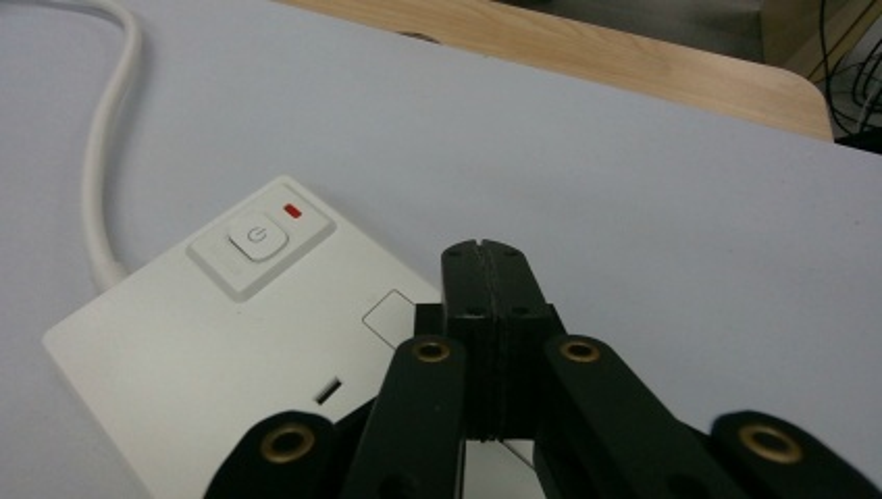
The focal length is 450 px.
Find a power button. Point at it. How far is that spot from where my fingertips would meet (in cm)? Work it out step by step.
Where the fingertips would meet: at (476, 275), depth ≈ 11.2 cm
Power button: at (258, 238), depth ≈ 13.9 cm
Forward = object depth − fingertip depth = 13.9 − 11.2 = 2.7 cm
Right of the fingertips ≈ -6.5 cm
Down from the fingertips ≈ -1.0 cm
Distance = √(forward² + right² + down²) = √(2.7² + (-6.5)² + (-1.0)²) = 7.1 cm
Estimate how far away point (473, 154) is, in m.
0.201
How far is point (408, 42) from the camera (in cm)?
24.8
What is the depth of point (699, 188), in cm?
19.6
